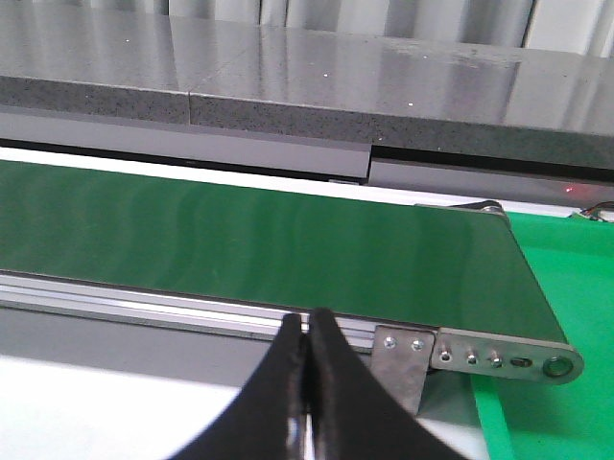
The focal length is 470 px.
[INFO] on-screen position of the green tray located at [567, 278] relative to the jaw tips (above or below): above
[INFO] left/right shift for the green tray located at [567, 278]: 9.5 inches to the right
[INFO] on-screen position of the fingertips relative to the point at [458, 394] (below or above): above
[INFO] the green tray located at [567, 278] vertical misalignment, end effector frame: 5.5 inches down
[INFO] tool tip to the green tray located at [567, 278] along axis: 12.0 inches
